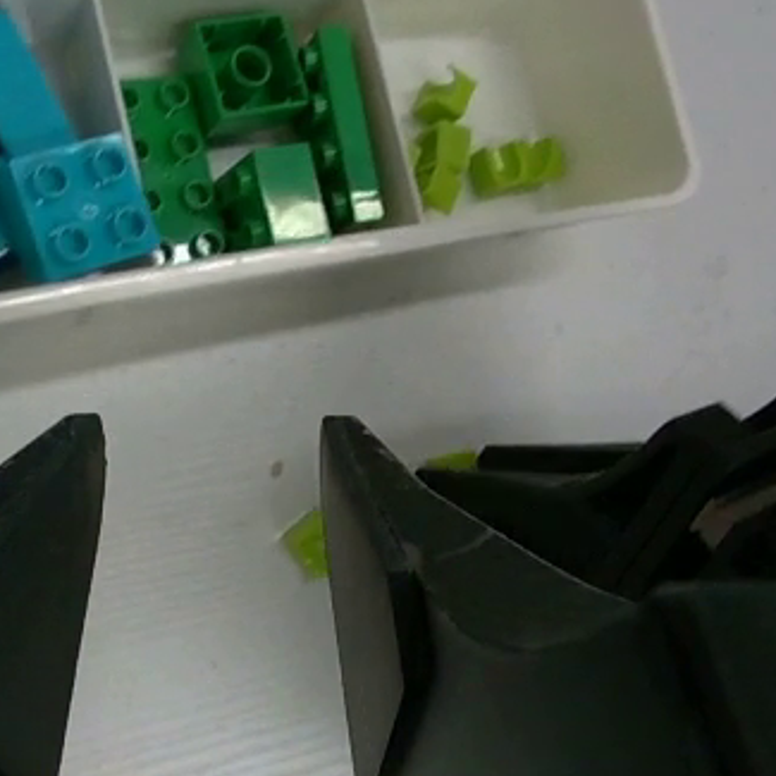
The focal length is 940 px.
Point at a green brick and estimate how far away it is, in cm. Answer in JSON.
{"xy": [268, 194], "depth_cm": 27.3}
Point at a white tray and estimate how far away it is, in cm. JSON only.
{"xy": [538, 10], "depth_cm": 34.7}
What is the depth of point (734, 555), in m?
0.197
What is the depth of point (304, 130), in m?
0.305
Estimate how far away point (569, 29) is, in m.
0.342
